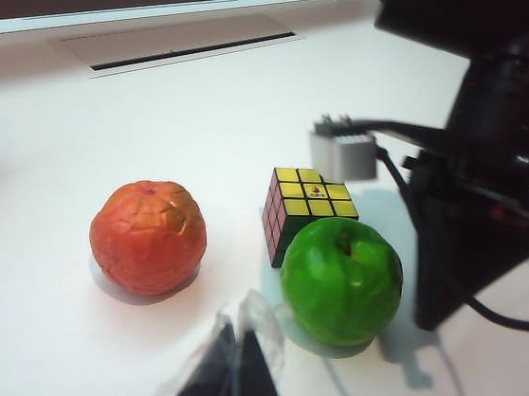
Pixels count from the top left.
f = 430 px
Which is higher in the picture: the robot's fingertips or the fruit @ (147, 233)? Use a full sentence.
In the picture, the fruit @ (147, 233) appears higher than the robot's fingertips.

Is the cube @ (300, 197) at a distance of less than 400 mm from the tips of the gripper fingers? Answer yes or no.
yes

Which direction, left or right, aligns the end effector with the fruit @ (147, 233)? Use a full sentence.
To grasp the fruit @ (147, 233), the jaws have to slide left.

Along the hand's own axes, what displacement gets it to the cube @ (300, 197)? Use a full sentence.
Move 0.024 m to the right, 0.095 m down and 0.209 m forward.

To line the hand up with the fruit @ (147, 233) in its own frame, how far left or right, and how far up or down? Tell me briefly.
Shift 0.071 m to the left and 0.080 m down.

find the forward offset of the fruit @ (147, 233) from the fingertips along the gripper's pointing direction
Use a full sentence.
Depth-wise, along the approach, the fruit @ (147, 233) lies in front of the fingers by 0.144 m.

